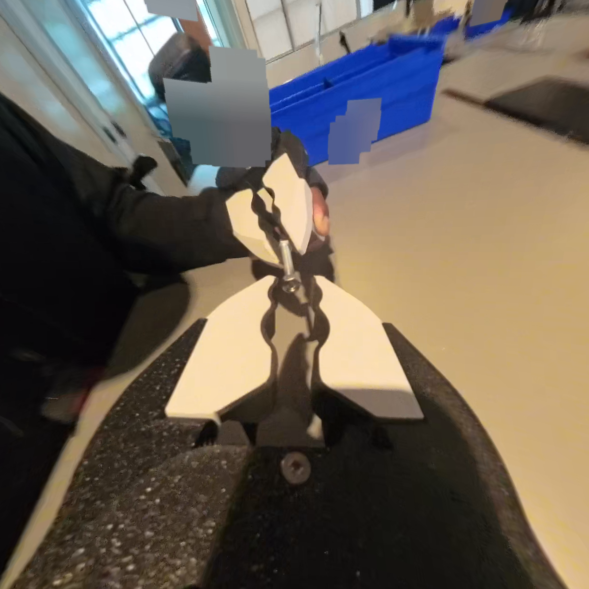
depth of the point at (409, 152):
38.6 centimetres
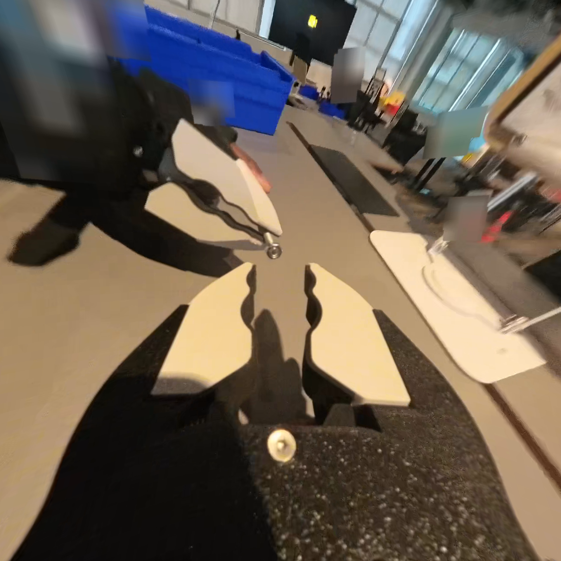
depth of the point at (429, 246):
38.3 centimetres
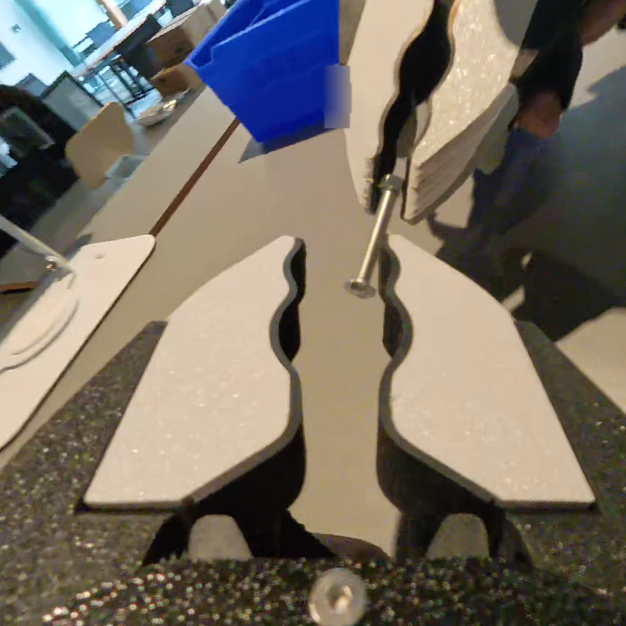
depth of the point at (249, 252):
36.4 centimetres
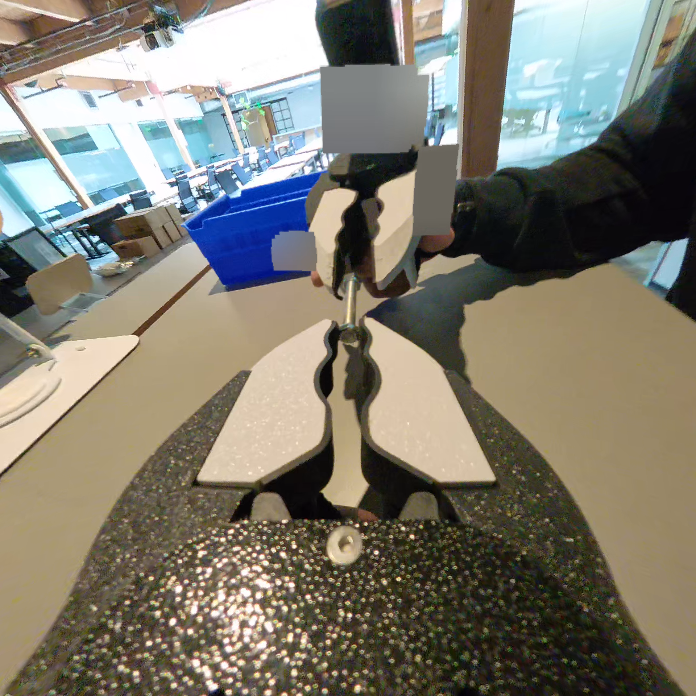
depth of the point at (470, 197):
29.2 centimetres
